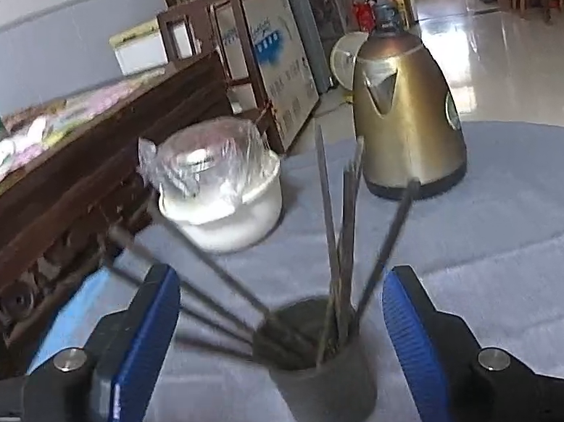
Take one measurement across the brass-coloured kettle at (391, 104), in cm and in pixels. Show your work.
Actual size ~ 13.1 cm
Opposite edges: (354, 112), (450, 94)
Apparent size = sqrt((450 - 354)**2 + (112 - 94)**2) = 98 px
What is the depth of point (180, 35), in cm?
175.9
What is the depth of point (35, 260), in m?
0.566
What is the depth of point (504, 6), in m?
3.874
